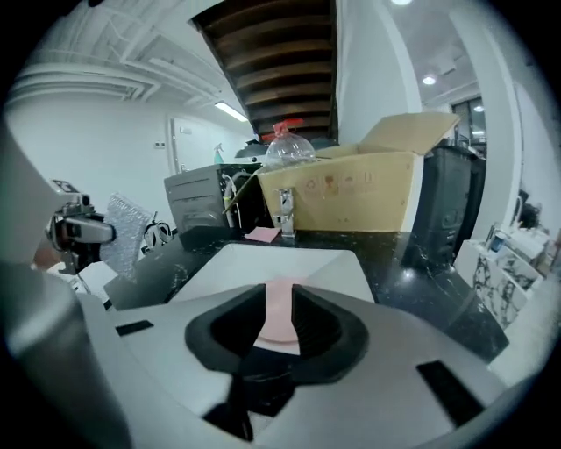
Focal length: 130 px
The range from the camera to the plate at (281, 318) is 0.204m.
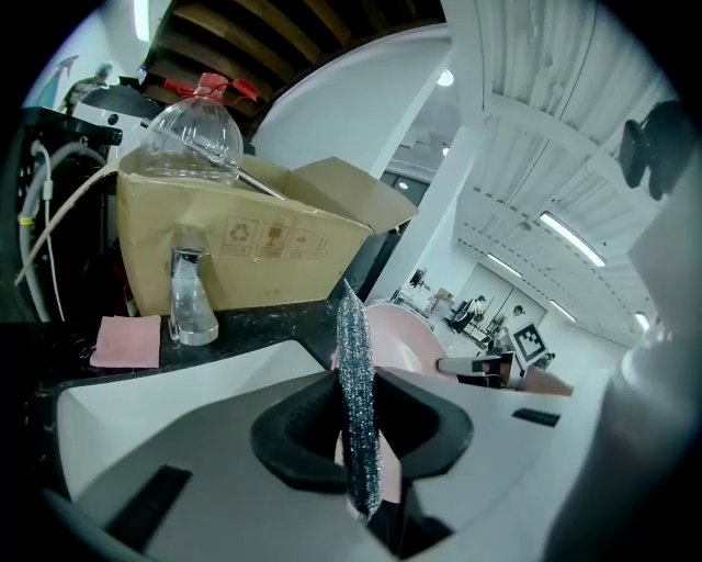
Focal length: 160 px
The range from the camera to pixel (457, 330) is 4.455m.
